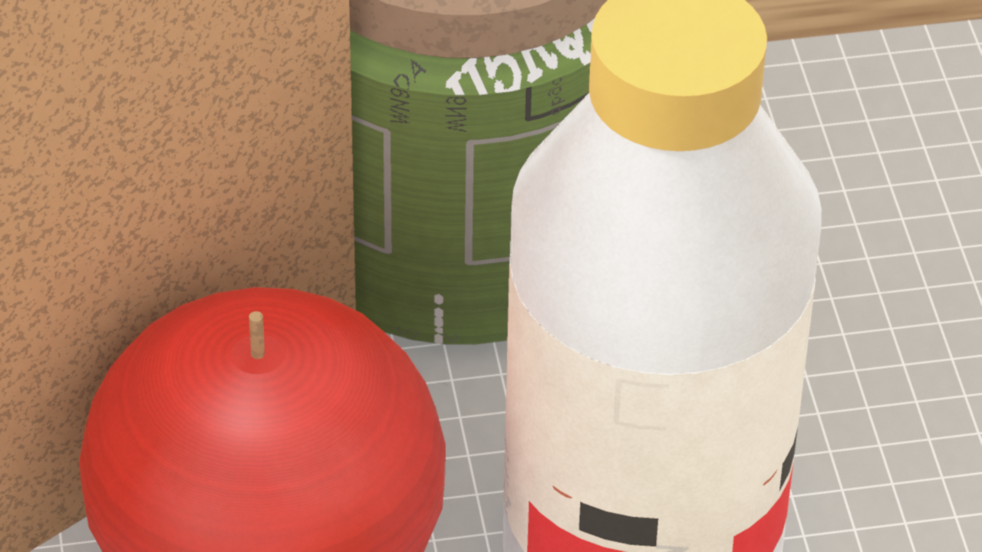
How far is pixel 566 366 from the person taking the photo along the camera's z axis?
24.21 inches

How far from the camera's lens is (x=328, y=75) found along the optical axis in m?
0.658

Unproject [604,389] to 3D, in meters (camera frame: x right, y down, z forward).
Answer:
(0.020, 0.020, 0.613)

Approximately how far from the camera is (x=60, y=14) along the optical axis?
0.596 m

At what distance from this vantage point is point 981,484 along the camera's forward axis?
2.289 feet

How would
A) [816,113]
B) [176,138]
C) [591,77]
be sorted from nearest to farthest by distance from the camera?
1. [591,77]
2. [176,138]
3. [816,113]

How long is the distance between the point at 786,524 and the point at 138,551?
0.137 metres

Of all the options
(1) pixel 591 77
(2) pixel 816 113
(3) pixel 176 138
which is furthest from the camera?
(2) pixel 816 113

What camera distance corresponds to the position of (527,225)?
60.9 centimetres

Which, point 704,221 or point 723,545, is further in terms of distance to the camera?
point 723,545

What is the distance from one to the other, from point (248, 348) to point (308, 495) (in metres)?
0.031

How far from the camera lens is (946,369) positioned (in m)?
0.719

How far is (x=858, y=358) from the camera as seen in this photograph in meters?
0.721

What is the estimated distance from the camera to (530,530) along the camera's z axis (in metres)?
0.658

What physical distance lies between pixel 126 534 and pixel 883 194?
0.679ft

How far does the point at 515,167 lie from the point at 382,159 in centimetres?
2.6

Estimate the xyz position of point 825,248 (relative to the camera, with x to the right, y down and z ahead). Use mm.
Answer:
(73, -6, 743)

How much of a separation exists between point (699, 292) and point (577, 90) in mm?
88

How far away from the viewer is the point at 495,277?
0.701m

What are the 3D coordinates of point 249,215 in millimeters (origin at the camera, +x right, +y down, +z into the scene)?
(-47, -12, 667)

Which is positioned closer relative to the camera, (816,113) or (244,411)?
(244,411)

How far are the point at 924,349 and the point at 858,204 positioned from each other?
4.4cm

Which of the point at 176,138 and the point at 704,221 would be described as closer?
the point at 704,221
